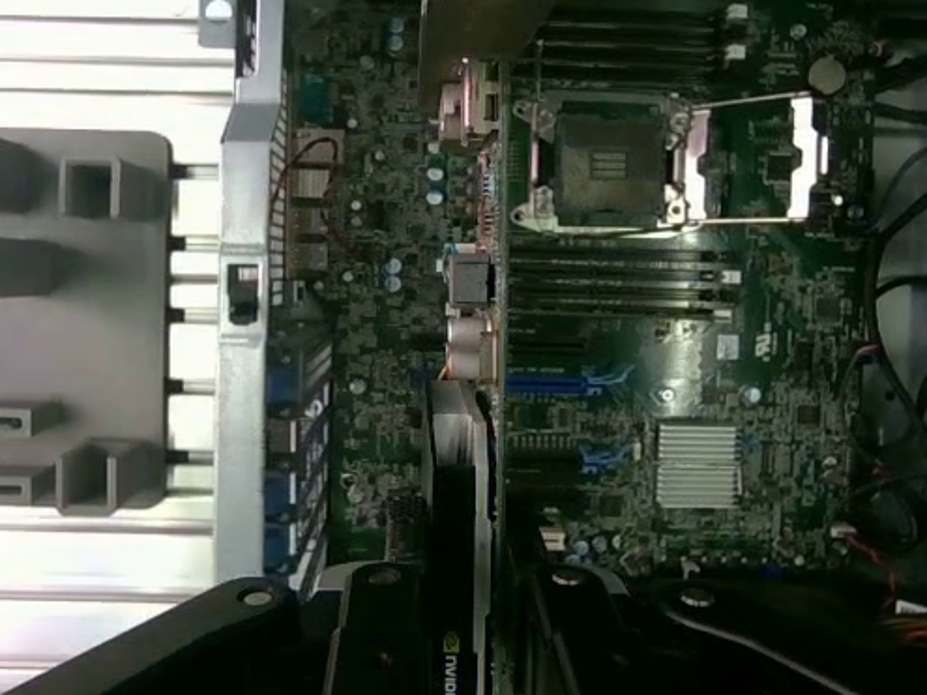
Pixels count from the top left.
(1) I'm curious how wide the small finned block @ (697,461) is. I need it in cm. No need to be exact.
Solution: 4 centimetres
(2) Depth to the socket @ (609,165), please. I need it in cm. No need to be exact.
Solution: 39 centimetres
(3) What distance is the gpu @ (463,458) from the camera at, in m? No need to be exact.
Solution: 0.14 metres
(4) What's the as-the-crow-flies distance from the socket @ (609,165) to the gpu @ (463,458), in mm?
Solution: 284 millimetres
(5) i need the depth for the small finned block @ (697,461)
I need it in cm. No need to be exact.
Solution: 39 centimetres
